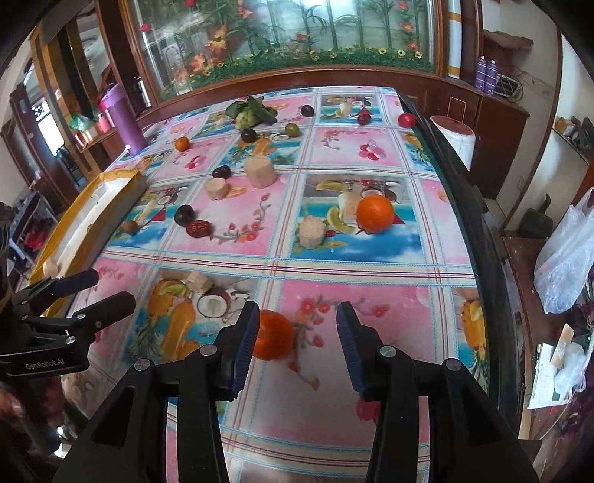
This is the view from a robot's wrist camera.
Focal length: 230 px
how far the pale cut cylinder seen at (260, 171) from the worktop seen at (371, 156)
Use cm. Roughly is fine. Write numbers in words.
Sixteen centimetres
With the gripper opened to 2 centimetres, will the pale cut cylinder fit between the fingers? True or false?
False
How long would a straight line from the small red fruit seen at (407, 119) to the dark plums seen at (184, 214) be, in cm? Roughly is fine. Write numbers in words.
Thirty-nine centimetres
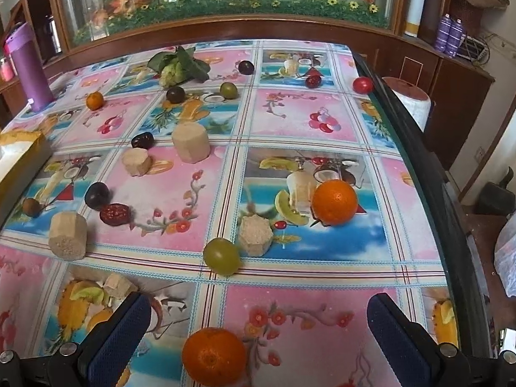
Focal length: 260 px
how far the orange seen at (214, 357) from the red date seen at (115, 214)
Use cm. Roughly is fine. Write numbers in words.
Fourteen centimetres
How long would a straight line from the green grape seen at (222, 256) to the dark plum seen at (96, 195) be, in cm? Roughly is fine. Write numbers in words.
Fourteen centimetres
